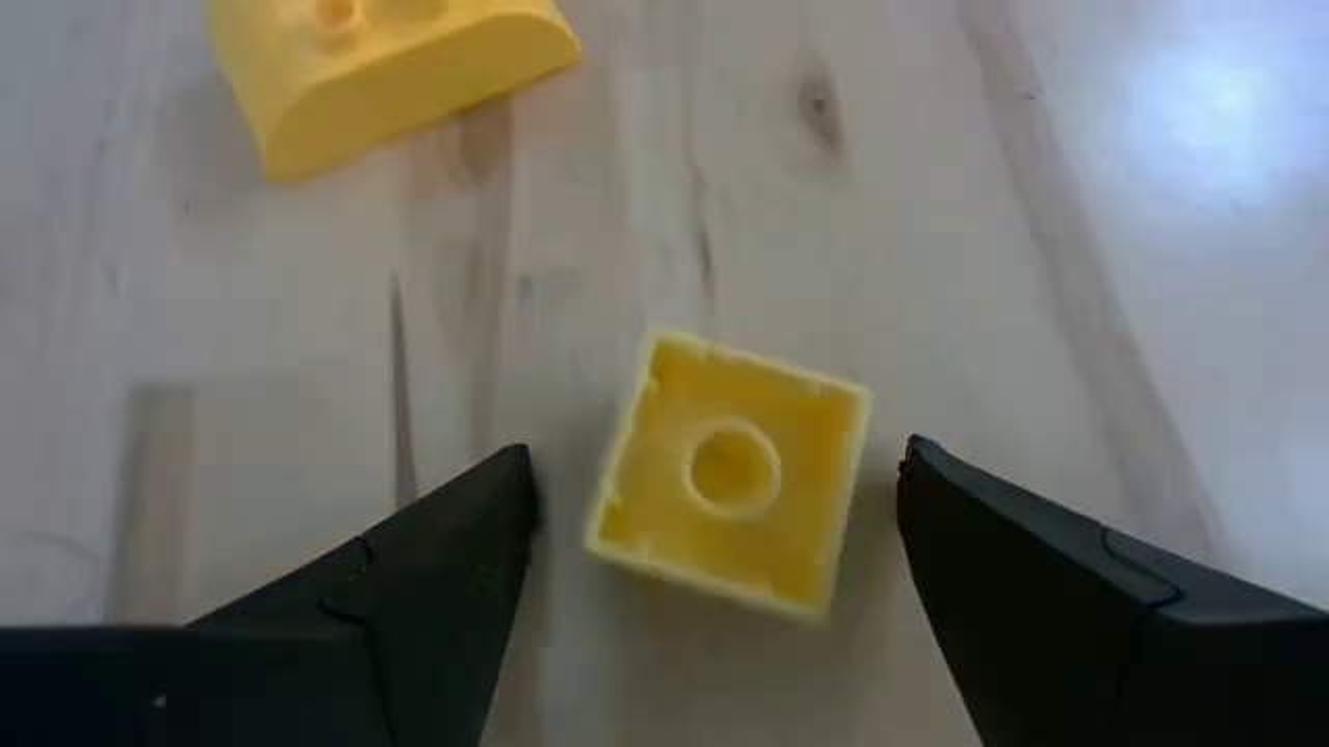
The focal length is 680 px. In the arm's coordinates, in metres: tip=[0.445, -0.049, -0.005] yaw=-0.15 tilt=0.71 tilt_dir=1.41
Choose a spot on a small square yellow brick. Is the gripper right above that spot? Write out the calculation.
Small square yellow brick: pixel (727, 474)
Spot straight below the gripper: (727, 482)
Gap right in the picture ≈ -0.002 m
Gap up in the picture ≈ -0.002 m
Picture right, in the arm's axes = (cos(yaw), sin(yaw)) = (cos(-0.15), sin(-0.15)) = (0.989, -0.149)
Picture up, in the arm's axes = (-sin(yaw), cos(yaw)) = (0.149, 0.989)
Move = gap right × picture right + gap up × picture up = -0.002 × (0.989, -0.149) + (-0.002) × (0.149, 0.989) = (-0.002, -0.002) m
New position = tip + move = (0.445, -0.049) + (-0.002, -0.002) = (0.443, -0.051) m
Distance to move = √((-0.002)² + (-0.002)²) = 0.003 m
Lined up (within 0.02 m)? 0.003 < 0.02, so yes
